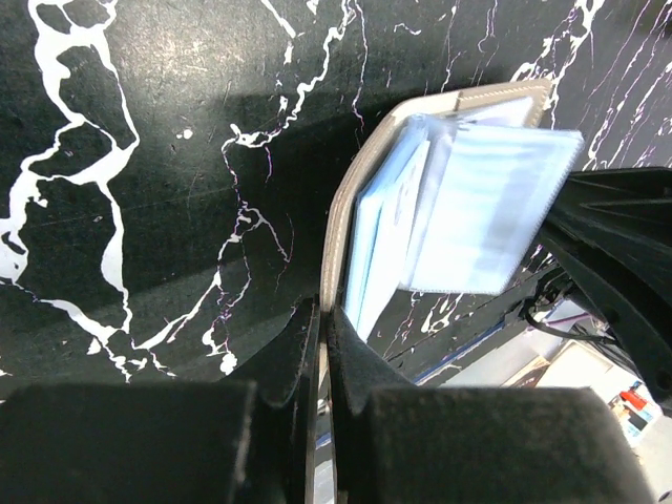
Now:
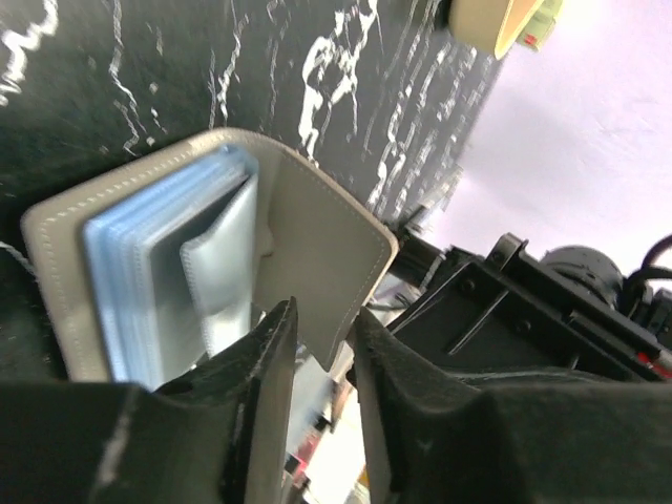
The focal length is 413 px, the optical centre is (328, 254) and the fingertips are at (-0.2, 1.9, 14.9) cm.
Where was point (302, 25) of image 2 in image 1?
[509, 53]
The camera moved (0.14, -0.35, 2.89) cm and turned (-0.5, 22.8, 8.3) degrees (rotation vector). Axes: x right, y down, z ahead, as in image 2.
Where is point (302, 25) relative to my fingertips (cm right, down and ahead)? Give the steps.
Match in image 1: (509, 53)
Lens distortion: small
Without the rotation = (509, 53) rotated by (0.5, -22.8, -8.3) degrees = (307, 52)
Shift in y = 52 − 25 = 27 px
Pixels from centre = 52 − 254 = -202 px
Depth = (focal length × move down − pixels from centre × move ahead) ÷ shift = (413 × (-0.35) − (-202) × 2.89) ÷ 27 = (-144.55 − (-583.78)) ÷ 27 = 439.23 ÷ 27 = 16.3 cm
Right of the camera = (x − centre x) × depth ÷ focal length = (302 − 328) × 16.3 ÷ 413 = -1.0 cm
Down from the camera = (y − centre y) × depth ÷ focal length = (25 − 254) × 16.3 ÷ 413 = -9.0 cm
From the fingertips = (right, down, depth) − fingertips = (-1.0, -9.0, 16.3) − (-0.2, 1.9, 14.9) = (-0.8, -10.9, 1.4) cm
Is that point where the fingertips would close? no
